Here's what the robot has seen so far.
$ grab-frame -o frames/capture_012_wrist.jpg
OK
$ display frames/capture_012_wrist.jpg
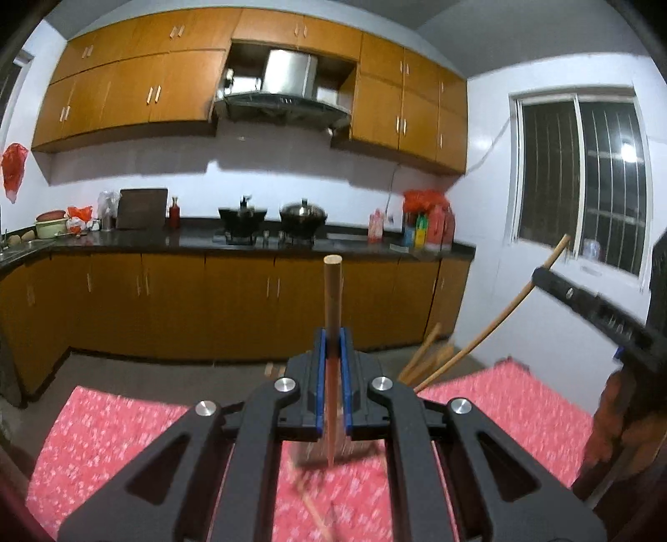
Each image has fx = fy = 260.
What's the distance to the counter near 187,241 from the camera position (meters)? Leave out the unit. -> 1.25
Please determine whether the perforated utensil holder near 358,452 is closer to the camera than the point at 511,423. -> yep
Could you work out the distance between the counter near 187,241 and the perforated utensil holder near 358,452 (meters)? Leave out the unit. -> 1.33
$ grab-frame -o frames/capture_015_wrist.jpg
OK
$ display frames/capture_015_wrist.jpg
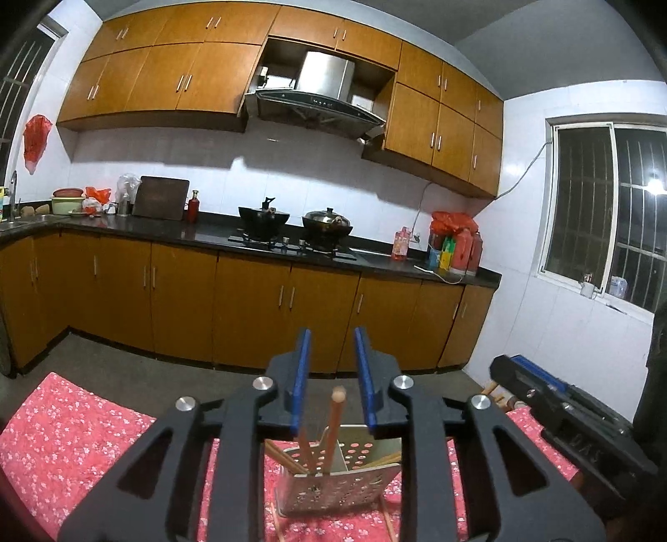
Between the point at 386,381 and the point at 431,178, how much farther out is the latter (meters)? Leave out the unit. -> 1.79
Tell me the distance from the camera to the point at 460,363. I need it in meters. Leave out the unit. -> 1.83
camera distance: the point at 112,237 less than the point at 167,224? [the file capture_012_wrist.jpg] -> yep
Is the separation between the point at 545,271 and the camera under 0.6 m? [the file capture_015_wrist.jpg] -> nope
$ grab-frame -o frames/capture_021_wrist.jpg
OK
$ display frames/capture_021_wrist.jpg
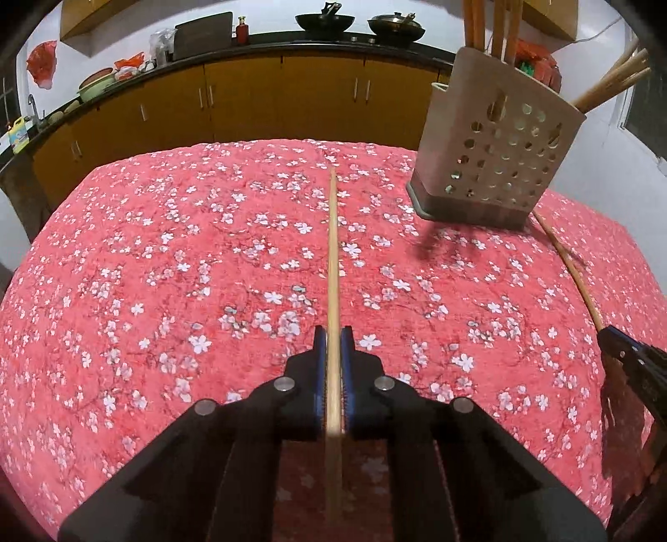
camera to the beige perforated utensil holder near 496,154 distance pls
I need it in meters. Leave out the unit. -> 0.15
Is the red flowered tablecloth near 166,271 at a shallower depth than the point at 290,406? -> nope
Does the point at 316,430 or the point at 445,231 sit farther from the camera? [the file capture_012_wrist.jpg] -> point at 445,231
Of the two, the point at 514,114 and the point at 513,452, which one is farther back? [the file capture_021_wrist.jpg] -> point at 514,114
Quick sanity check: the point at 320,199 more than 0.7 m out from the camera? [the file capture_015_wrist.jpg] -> yep
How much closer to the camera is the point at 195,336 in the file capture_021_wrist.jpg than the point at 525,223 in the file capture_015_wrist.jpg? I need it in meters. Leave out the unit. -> 1.36
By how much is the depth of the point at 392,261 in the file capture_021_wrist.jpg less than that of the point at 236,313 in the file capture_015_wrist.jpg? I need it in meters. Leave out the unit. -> 1.10
